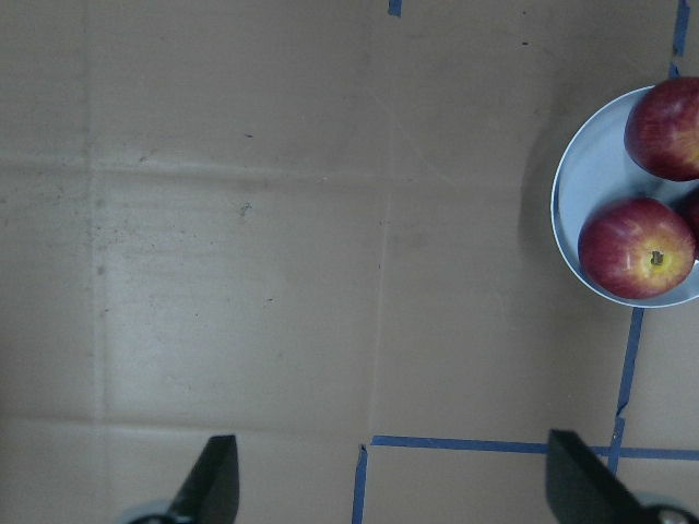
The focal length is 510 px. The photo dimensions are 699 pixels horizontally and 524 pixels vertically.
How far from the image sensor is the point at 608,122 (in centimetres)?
41.4

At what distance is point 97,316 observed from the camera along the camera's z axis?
444 mm

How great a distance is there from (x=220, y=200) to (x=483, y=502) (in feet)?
1.213

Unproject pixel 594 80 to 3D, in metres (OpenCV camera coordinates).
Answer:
(0.200, -0.151, 0.416)

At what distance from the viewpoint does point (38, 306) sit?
441 mm

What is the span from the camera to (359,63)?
412 mm

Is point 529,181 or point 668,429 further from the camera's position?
point 668,429

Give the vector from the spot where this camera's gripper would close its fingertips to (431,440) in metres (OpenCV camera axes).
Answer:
(0.063, 0.106, 0.308)

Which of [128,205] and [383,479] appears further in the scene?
[383,479]

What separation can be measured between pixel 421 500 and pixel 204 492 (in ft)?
1.357

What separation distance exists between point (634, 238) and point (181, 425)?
40.9 centimetres

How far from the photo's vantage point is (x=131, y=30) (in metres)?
0.406

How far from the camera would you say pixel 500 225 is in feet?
1.428

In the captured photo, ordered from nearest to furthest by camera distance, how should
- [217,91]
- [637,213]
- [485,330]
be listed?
[637,213], [217,91], [485,330]

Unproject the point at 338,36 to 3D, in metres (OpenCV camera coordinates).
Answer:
(-0.010, -0.183, 0.409)

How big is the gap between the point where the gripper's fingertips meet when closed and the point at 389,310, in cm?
28.8

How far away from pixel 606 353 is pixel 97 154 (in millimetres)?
474

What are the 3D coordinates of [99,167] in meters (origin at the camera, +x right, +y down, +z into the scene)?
(-0.210, -0.080, 0.423)

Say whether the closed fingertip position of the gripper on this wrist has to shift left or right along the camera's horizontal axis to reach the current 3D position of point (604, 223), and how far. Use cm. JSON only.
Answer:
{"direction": "right", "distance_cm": 18.4}

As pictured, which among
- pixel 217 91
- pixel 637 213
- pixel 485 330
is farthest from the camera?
pixel 485 330

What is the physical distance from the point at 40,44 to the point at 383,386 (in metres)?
0.406

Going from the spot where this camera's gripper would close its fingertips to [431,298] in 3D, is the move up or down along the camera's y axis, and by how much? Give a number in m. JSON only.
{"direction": "up", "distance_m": 0.027}

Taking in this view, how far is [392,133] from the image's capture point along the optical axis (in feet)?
1.383

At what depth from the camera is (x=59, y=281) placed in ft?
1.436

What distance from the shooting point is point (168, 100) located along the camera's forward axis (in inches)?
16.35

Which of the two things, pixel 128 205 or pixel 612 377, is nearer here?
pixel 128 205

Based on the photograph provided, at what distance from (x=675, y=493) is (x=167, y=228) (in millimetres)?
530
